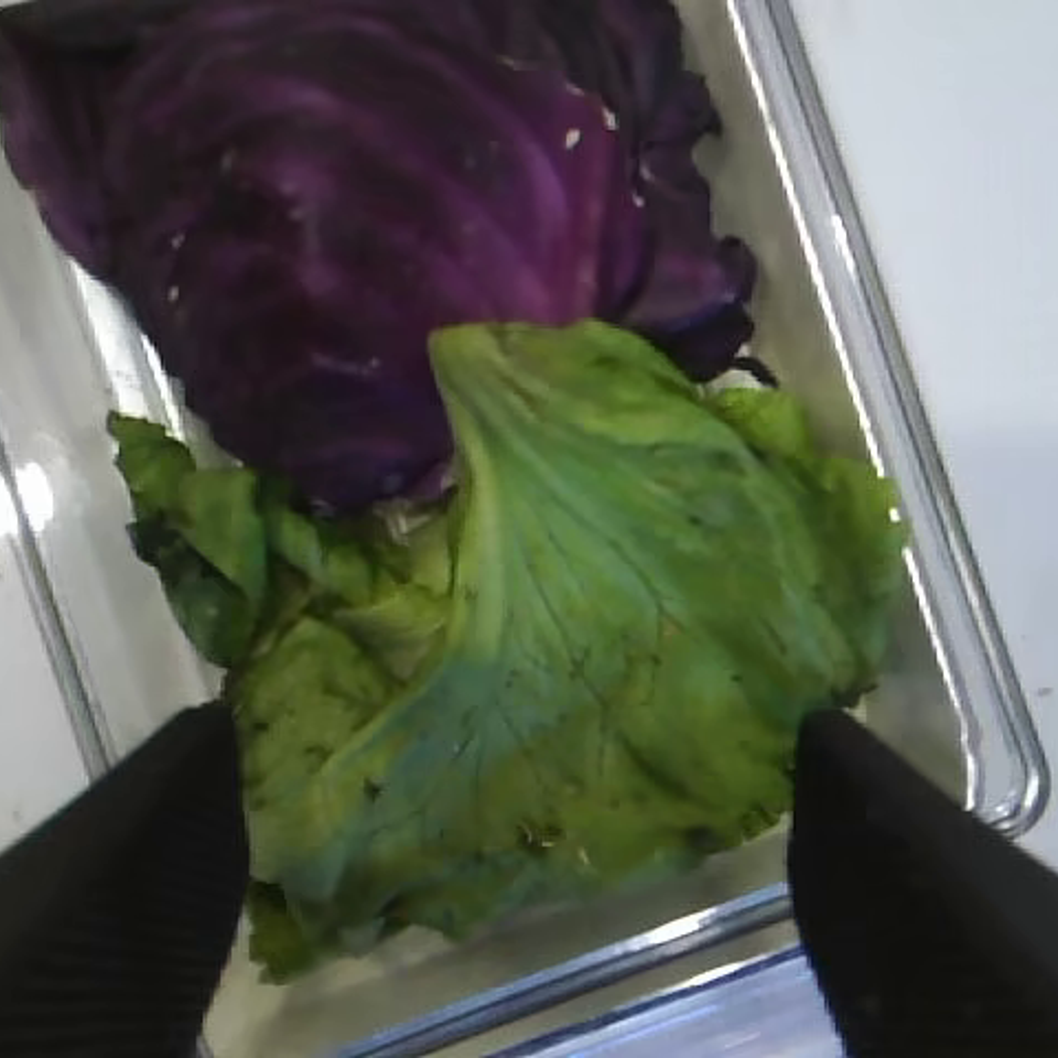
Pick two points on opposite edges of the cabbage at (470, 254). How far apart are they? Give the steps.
Actual span: about 12.1 cm
Edges: (71, 254), (748, 254)
Apparent span = 748 - 71 = 677 px
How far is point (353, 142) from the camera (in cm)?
16.7
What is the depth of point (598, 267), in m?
0.17
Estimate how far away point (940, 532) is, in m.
0.19
